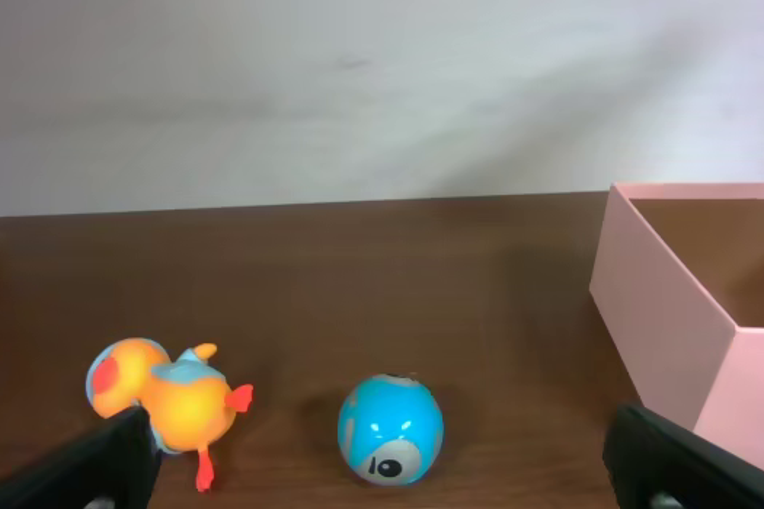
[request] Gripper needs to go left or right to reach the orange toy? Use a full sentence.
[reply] Aligning the TCP with the orange toy requires a shift to the left.
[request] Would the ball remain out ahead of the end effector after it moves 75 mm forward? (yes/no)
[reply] Yes
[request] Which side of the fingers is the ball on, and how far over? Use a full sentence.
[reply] The left-right offset of the ball with respect to the end effector is 2 mm right.
